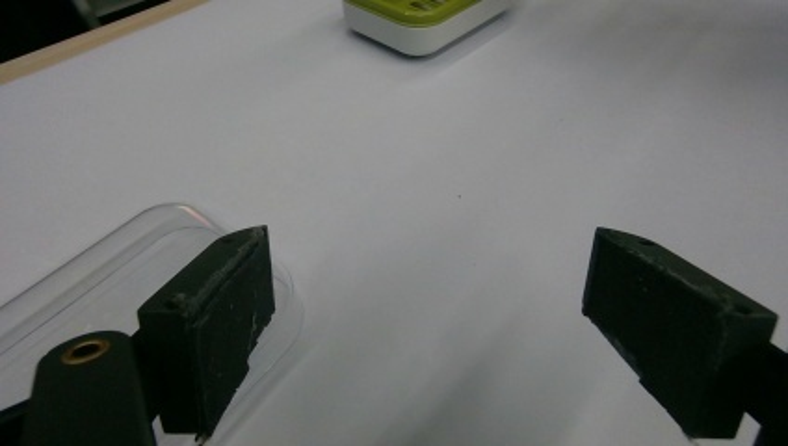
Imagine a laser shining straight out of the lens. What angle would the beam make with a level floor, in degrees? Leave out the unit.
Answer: 52
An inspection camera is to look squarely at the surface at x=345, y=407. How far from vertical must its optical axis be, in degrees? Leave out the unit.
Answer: 0
